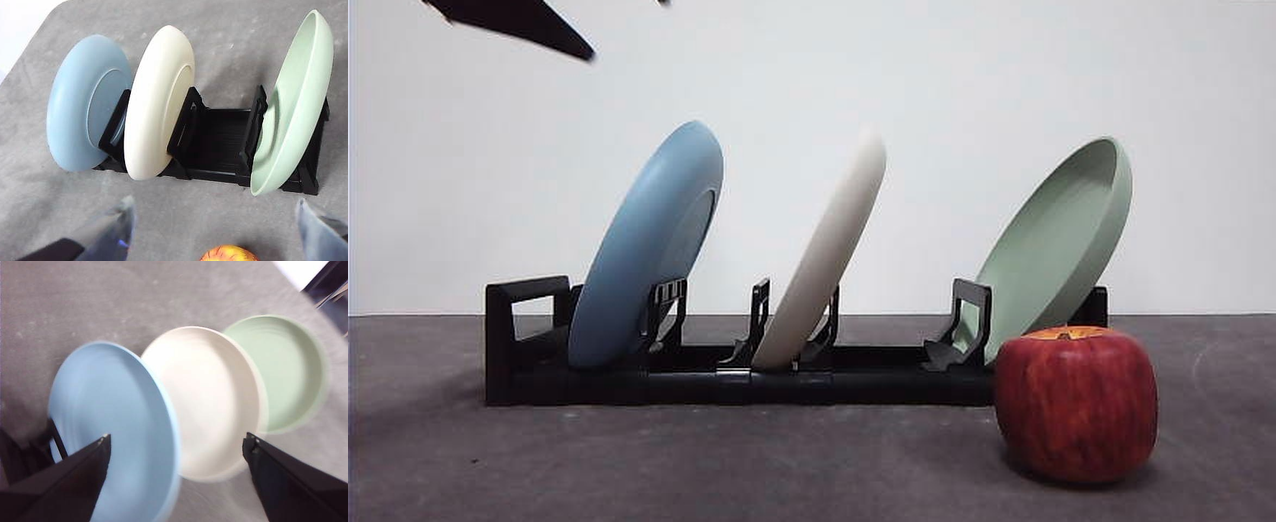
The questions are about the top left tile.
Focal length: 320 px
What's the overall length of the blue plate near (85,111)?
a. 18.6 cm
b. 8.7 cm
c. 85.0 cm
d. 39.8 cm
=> a
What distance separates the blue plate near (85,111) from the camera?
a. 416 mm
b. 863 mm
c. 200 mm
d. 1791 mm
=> a
